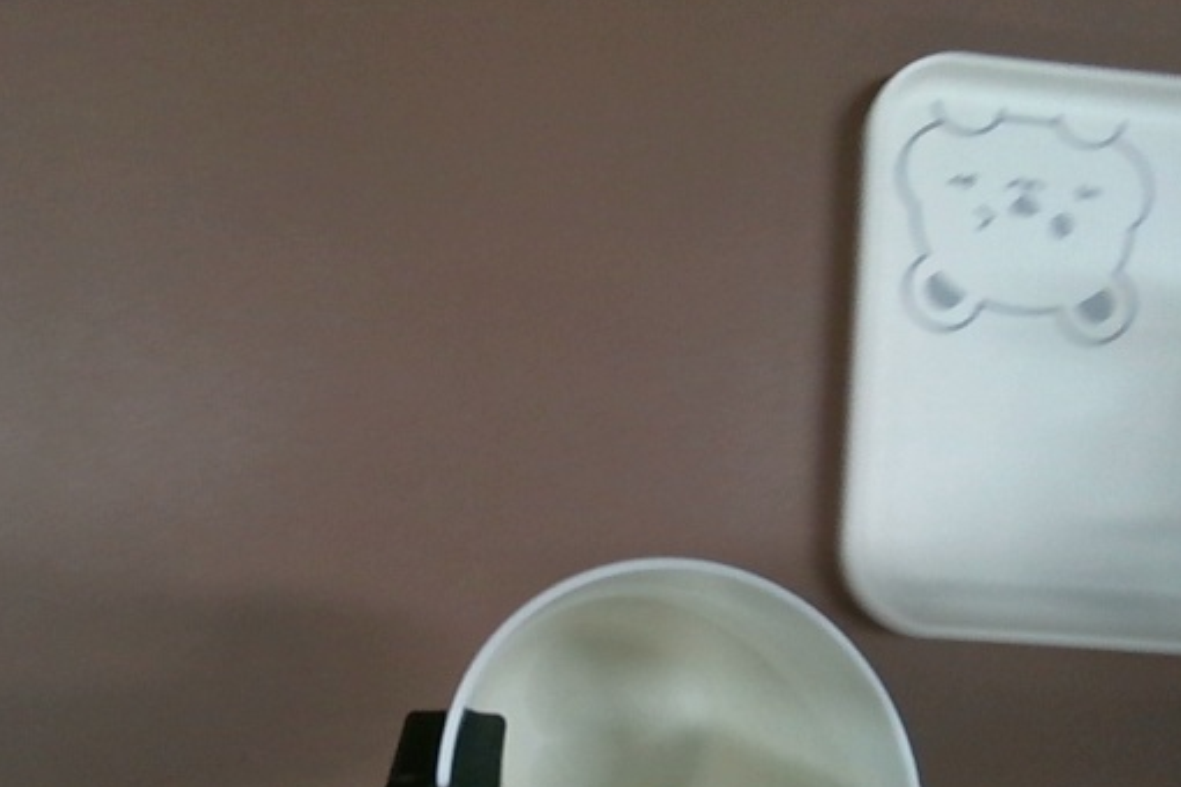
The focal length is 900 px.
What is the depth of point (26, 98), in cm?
33.3
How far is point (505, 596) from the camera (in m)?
0.33
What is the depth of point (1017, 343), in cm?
34.6
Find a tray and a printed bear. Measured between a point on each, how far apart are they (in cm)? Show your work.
Tray: at (1043, 447), depth ~ 34.4 cm
Printed bear: at (1027, 211), depth ~ 34.9 cm
Offset across the image ~ 9.3 cm
Depth offset = 34.9 - 34.4 = 0.5 cm
Distance = sqrt(offset across the image**2 + depth offset**2) = sqrt(9.3**2 + 0.5**2) = 9.3 cm
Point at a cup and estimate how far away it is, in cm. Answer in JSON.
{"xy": [677, 697], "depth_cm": 18.9}
